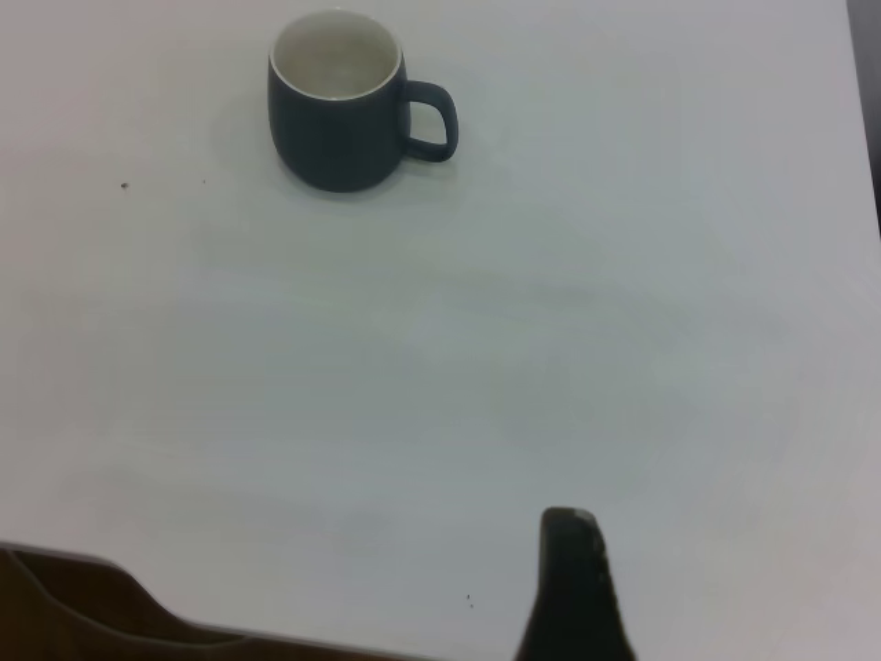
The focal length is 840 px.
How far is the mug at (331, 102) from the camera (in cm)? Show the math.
Physical span ≈ 9.5 cm
Edges: (270, 124), (407, 77)
Span in pixels = sqrt((407 - 270)^2 + (124 - 77)^2) = 145 px
Depth = focal length * physical span / span in pixels = 840 * 9.5 / 145 = 55.0 cm
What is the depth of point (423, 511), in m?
0.473
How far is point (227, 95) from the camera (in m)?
0.613
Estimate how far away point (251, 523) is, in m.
0.466
